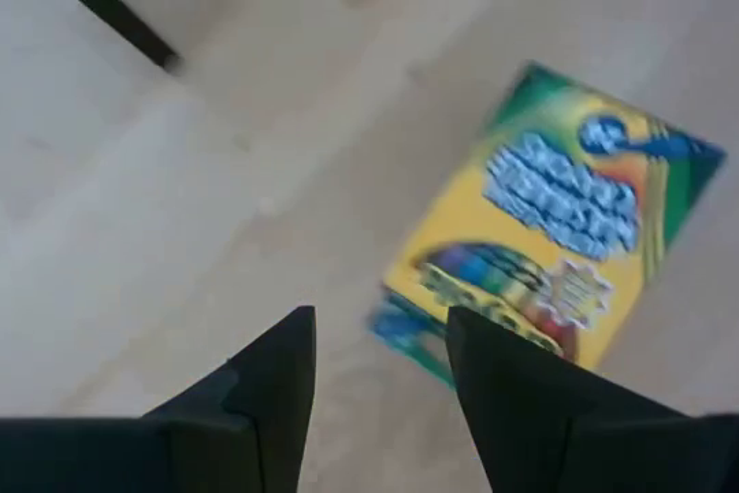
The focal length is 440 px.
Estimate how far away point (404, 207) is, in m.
0.186
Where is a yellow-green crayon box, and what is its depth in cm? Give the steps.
Pixel: (541, 238)
Edge pixels: (451, 180), (636, 299)
Size in pixels = √((636 - 451)² + (299 - 180)²) = 220 px
True size ≈ 7.0 cm
Distance from the camera = focal length · true size / size in pixels = 440 · 7.0 / 220 = 14.0 cm
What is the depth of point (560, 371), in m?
0.071
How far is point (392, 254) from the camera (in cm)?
18.3
